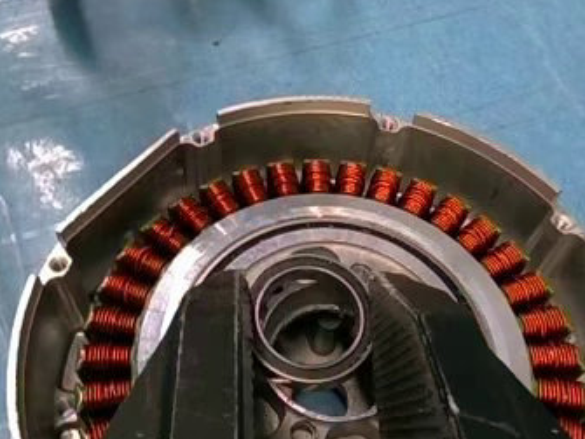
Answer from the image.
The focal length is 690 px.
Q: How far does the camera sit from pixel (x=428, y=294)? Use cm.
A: 9.1 cm
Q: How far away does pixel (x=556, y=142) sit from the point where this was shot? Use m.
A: 0.168 m
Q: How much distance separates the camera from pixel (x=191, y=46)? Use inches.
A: 7.0 in
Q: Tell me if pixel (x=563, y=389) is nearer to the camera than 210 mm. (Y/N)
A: Y
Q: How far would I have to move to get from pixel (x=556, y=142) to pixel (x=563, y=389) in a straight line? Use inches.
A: 3.1 in
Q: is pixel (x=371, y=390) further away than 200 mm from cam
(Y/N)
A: N
